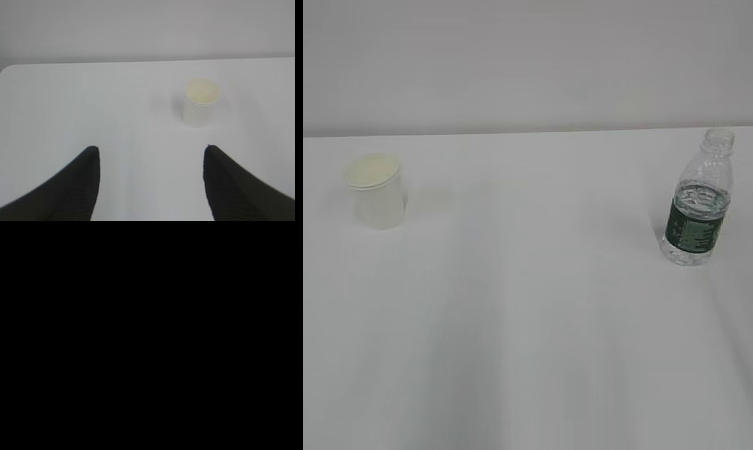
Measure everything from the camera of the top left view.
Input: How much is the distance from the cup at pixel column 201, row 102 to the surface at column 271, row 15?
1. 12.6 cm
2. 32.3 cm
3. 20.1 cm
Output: 2
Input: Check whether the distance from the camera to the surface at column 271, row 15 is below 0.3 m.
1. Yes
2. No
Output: 2
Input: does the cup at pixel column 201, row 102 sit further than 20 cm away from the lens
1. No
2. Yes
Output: 2
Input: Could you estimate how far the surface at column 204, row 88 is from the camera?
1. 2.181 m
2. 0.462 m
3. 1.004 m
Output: 2
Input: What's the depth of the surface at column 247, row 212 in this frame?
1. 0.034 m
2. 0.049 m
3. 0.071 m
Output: 3
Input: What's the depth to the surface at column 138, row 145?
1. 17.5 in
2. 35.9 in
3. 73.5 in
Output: 1
